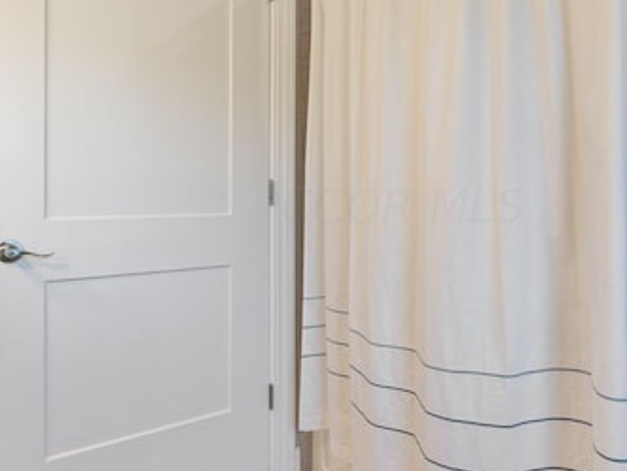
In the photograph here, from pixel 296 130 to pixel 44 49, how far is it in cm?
82

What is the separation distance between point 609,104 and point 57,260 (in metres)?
1.56

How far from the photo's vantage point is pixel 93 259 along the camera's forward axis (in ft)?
5.54

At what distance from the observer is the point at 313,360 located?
5.58 ft

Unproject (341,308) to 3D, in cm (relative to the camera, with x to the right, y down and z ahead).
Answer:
(10, 22, 155)

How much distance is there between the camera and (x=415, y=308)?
123 cm

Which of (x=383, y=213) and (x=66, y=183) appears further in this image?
(x=66, y=183)

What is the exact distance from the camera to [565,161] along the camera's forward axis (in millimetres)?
878

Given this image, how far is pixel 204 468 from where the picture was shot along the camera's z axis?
189 cm

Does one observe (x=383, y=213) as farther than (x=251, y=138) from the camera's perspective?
No

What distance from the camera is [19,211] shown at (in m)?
1.59

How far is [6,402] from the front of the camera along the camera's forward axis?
162 cm

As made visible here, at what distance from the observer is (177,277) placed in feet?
5.95

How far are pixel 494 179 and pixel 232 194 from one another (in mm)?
1099

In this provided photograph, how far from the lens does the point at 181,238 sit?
180cm

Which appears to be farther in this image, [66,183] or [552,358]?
[66,183]

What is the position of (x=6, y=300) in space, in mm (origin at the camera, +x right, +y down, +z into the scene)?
(-848, 176, 1601)

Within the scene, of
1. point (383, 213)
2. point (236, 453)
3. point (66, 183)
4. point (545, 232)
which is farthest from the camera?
point (236, 453)

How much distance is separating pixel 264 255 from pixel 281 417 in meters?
0.63

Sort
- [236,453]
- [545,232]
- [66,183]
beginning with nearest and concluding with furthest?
[545,232]
[66,183]
[236,453]

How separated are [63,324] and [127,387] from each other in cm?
28

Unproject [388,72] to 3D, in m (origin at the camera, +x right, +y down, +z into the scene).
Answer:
(0.20, -0.43, 1.25)

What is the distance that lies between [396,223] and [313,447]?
1.18 metres
